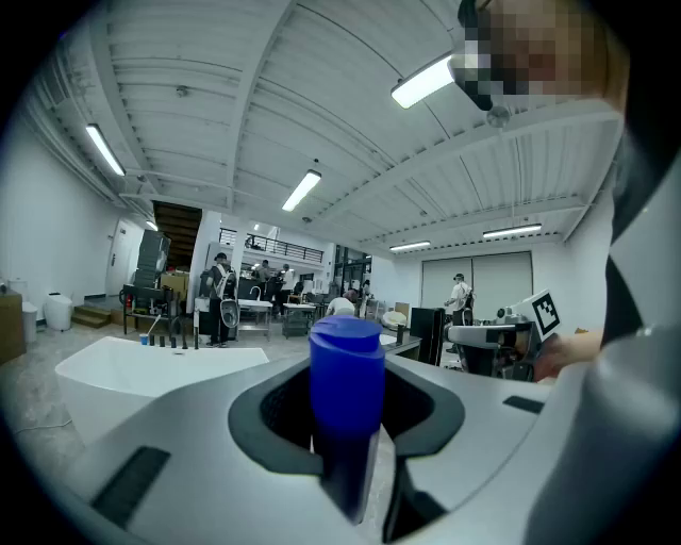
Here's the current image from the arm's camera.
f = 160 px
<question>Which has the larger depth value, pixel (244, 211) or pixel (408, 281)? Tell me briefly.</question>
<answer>Pixel (408, 281), I'd say.</answer>
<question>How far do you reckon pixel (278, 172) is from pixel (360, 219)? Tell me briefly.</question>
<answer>Around 2.08 metres.</answer>
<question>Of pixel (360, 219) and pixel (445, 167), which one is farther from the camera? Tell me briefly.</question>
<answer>Pixel (360, 219) is the farther one.</answer>
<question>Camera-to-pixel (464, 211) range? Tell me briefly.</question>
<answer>Looks like 2.61 metres.</answer>
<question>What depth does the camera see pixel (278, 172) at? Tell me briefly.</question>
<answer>Maybe 2.18 metres.</answer>
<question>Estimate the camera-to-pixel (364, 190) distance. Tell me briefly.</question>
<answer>Close to 2.35 metres.</answer>
